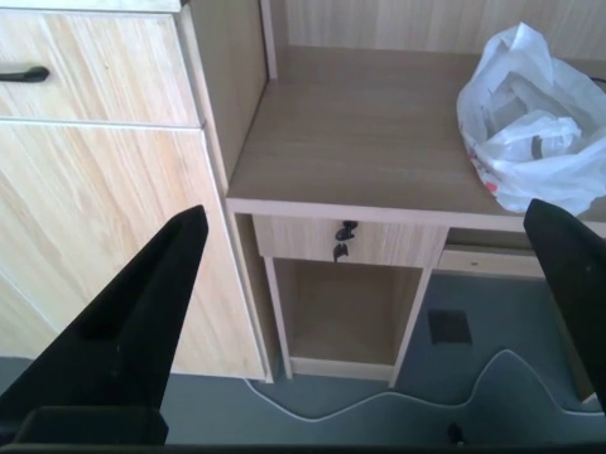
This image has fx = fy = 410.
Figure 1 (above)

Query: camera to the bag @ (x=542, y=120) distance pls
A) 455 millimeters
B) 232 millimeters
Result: A
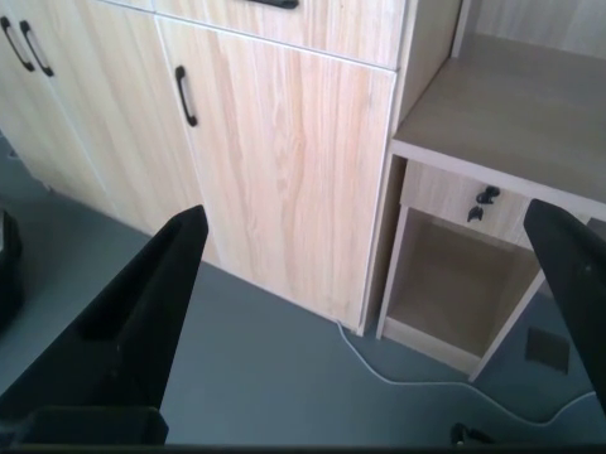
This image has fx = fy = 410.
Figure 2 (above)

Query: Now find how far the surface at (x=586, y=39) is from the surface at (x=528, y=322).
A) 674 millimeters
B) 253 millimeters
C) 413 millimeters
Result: A
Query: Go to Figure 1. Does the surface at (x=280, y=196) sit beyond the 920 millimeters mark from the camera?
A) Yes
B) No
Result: B
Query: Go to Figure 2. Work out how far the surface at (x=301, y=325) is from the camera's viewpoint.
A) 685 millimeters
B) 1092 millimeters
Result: B
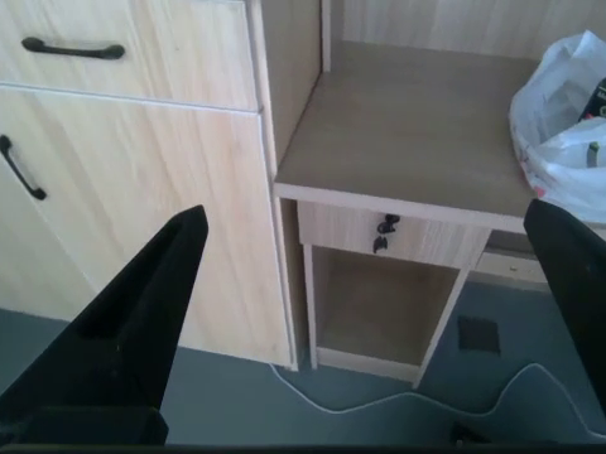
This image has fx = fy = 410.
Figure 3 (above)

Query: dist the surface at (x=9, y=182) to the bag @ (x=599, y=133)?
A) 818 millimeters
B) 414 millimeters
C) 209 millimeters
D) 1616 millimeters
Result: A
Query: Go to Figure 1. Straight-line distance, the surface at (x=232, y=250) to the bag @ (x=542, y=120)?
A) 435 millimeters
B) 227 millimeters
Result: A
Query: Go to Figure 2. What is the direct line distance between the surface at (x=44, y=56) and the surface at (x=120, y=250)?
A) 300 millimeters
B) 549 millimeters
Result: B
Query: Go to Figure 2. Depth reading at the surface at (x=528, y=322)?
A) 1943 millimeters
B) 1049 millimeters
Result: B
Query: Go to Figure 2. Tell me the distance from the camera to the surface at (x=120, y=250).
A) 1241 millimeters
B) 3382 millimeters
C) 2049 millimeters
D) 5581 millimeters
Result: A
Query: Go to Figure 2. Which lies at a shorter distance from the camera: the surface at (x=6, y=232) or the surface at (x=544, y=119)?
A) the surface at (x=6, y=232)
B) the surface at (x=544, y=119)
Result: B
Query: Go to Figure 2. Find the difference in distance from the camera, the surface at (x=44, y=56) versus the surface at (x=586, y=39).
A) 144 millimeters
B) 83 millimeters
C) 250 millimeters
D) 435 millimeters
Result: A
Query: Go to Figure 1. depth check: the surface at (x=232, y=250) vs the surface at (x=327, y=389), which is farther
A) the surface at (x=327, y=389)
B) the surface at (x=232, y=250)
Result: A
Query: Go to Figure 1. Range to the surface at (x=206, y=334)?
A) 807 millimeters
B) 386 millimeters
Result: A
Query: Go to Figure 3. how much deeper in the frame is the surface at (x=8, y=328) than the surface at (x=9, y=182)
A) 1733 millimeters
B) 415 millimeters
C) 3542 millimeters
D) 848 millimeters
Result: B
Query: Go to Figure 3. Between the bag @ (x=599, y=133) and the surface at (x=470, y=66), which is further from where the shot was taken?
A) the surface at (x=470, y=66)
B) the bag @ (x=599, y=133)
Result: A
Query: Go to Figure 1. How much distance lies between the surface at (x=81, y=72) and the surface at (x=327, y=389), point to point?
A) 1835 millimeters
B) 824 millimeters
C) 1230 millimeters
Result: B
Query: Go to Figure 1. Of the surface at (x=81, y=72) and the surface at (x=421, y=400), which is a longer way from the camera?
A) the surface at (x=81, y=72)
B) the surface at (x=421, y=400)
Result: B
